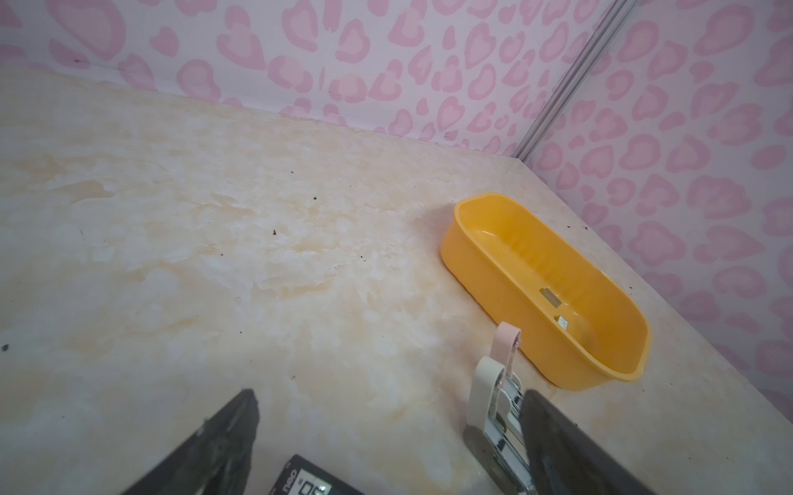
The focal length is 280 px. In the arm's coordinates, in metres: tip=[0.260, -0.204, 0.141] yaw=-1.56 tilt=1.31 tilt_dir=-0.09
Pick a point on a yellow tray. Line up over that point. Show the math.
Yellow tray: pixel (484, 278)
Going straight down, the gripper lands at: (323, 473)
Error right in the image ≈ 0.155 m
Error up in the image ≈ 0.174 m
Image right, in the arm's axes = (cos(yaw), sin(yaw)) = (cos(-1.56), sin(-1.56)) = (0.011, -1.000)
Image up, in the arm's axes = (-sin(yaw), cos(yaw)) = (1.000, 0.011)
Move = error right × image right + error up × image up = 0.155 × (0.011, -1.000) + 0.174 × (1.000, 0.011) = (0.176, -0.153) m
New position = tip + move = (0.260, -0.204) + (0.176, -0.153) = (0.436, -0.357) m
Distance to move = √(0.176² + (-0.153)²) = 0.233 m
Lined up to begin with (within 0.02 m)? 0.233 ≥ 0.02, so no
